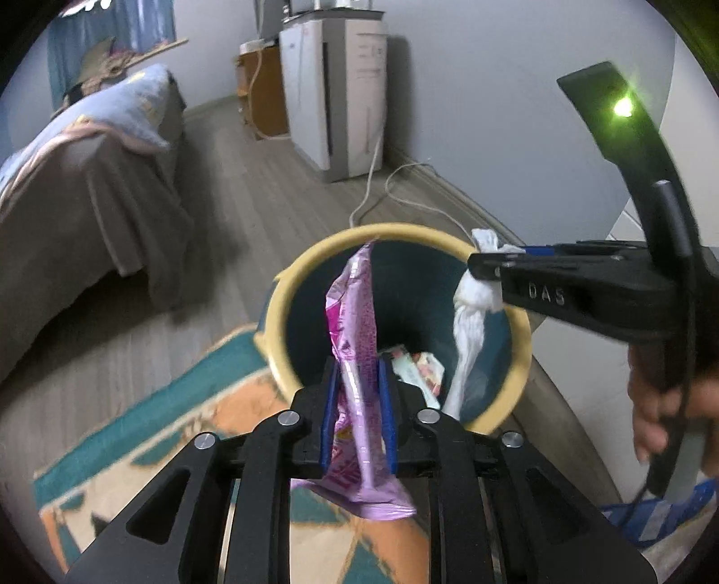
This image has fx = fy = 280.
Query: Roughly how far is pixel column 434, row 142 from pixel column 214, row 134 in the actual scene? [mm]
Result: 1474 mm.
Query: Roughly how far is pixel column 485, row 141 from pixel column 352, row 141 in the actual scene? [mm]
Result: 435 mm.
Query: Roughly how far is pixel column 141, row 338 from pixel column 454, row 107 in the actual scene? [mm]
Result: 1003 mm.
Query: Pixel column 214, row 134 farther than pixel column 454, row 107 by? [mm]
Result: 802 mm.
